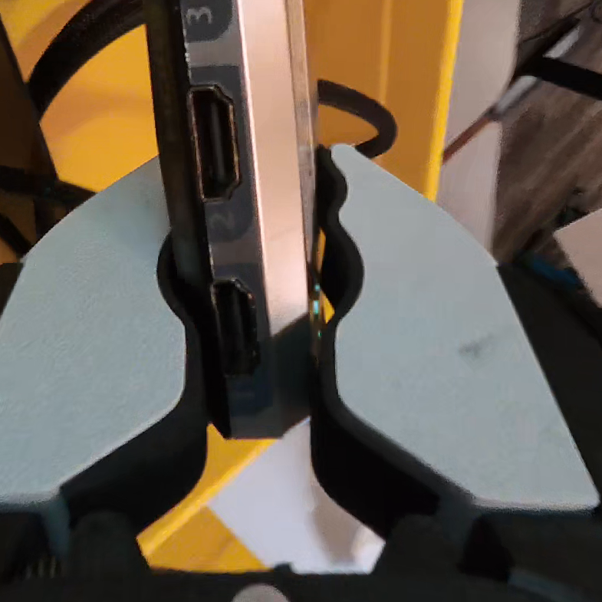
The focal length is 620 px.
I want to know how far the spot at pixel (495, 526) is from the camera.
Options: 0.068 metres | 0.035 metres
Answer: 0.068 metres
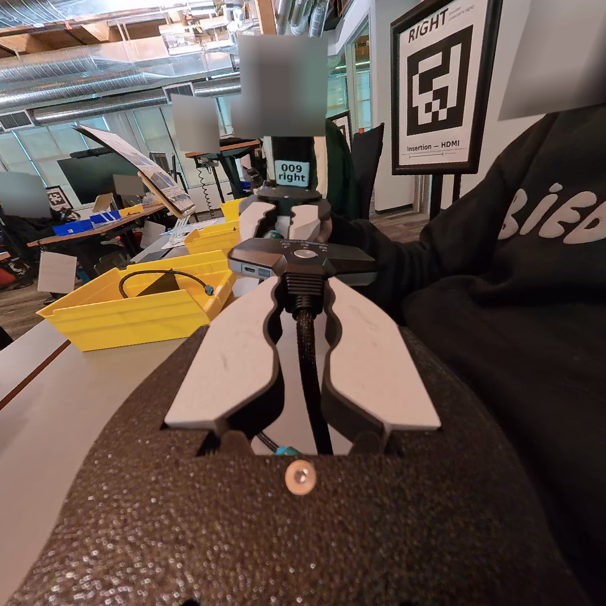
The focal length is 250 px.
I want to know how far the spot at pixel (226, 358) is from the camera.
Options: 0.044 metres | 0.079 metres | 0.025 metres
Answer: 0.079 metres
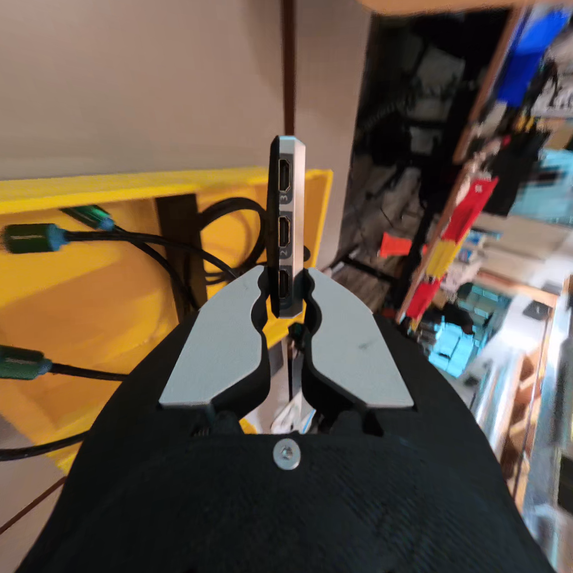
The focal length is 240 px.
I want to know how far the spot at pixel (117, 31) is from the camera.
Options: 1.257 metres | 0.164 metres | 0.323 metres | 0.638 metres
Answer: 0.164 metres
